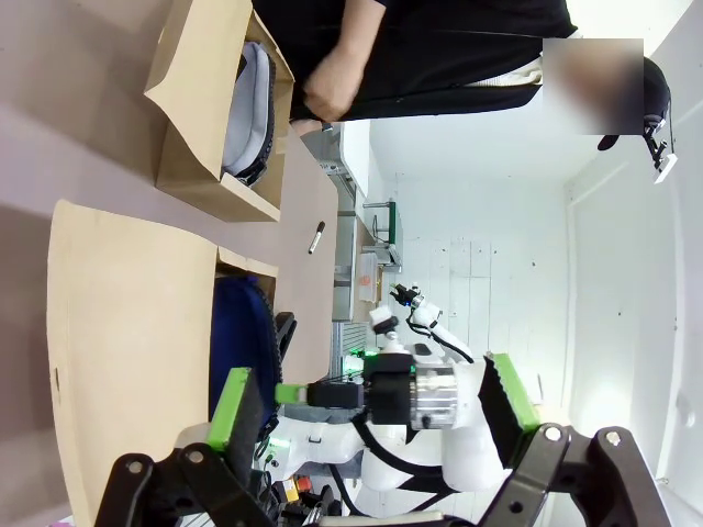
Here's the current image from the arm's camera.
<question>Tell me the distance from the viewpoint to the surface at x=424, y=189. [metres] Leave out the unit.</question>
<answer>3.54</answer>
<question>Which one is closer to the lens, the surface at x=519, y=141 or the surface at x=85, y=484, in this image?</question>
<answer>surface at x=85, y=484</answer>
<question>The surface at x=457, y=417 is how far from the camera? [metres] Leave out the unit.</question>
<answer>0.45</answer>
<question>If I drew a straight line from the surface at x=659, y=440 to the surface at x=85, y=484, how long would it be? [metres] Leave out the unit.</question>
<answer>2.77</answer>
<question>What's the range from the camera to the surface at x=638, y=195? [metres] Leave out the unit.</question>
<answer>2.30</answer>
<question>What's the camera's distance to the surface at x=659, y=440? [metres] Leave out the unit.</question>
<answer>1.77</answer>
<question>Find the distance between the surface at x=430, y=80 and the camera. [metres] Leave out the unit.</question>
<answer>0.73</answer>
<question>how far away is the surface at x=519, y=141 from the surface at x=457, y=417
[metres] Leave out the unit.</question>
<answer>3.05</answer>
